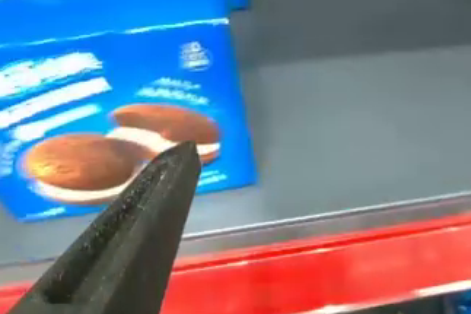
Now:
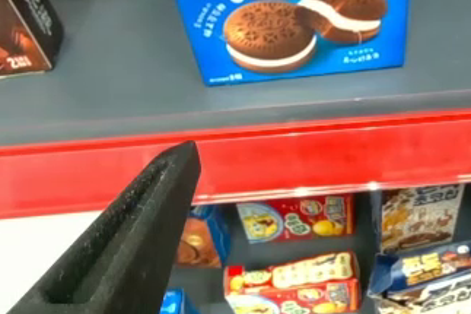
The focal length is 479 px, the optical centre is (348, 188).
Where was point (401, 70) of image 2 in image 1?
[256, 189]
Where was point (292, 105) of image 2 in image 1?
hidden
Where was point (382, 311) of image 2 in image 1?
out of view
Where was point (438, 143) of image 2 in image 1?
[297, 276]
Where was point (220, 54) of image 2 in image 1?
[30, 191]
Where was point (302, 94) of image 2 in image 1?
hidden
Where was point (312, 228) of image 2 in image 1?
hidden
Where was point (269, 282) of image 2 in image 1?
out of view
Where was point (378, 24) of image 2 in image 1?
[216, 146]
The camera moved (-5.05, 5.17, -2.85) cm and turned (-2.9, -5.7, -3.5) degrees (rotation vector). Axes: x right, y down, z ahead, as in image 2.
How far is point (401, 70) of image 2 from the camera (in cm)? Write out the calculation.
In image 1: (256, 189)
Lens distortion: small
With the camera's turn undone = (256, 189) rotated by (2.9, 5.7, 3.5) degrees = (305, 161)
Parallax in x = 305 - 401 = -96 px
Pixels from centre = 305 - 348 = -43 px
Depth = (focal length × move right - pixels from centre × move ahead) / parallax = (479 × (-5.05) - (-43) × (-2.85)) / (-96) = (-2418.95 - 122.55) / (-96) = -2541.5 / (-96) = 26.5 cm
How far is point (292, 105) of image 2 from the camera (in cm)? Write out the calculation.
In image 1: hidden, so can't triangulate
Estimated depth ≈ 24.7 cm
